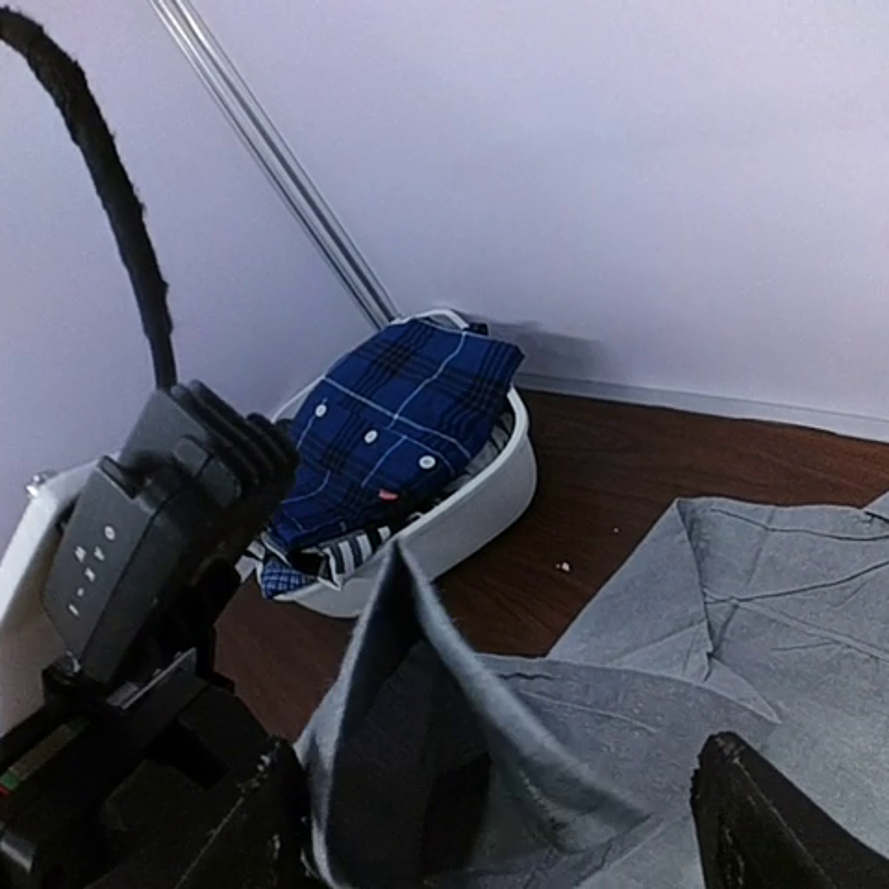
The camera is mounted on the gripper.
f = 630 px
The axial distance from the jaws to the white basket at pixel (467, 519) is 0.360 m.
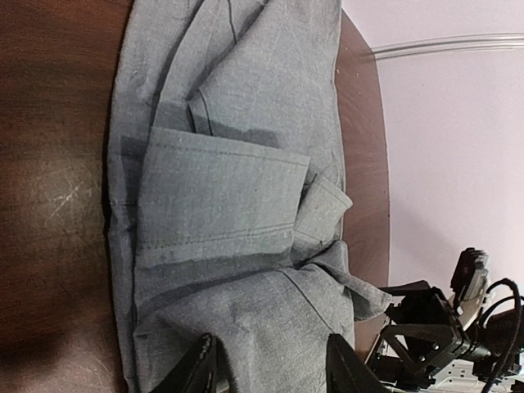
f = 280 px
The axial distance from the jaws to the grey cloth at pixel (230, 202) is 0.063 m.
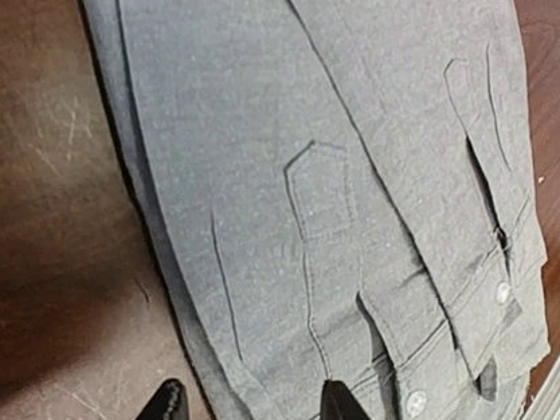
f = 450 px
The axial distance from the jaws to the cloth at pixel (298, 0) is 0.098 m.
